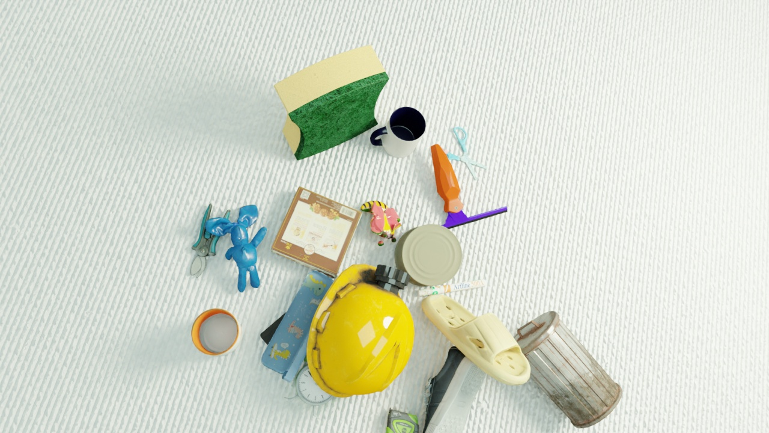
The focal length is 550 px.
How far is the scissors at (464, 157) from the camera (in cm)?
124.9
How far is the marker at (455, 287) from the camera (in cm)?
115.9
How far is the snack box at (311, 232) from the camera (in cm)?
112.9
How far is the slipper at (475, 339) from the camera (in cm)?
105.5
